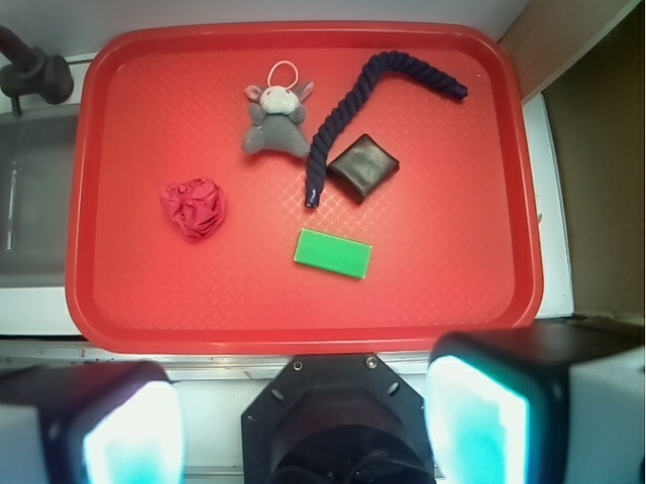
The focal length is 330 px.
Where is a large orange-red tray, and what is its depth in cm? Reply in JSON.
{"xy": [112, 301], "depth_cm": 27.5}
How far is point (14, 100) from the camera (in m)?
0.294
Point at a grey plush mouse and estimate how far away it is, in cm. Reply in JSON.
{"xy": [276, 119], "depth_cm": 26.5}
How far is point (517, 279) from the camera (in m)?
0.285
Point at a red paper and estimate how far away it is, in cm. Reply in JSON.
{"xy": [195, 208], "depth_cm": 25.9}
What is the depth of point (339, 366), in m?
0.258
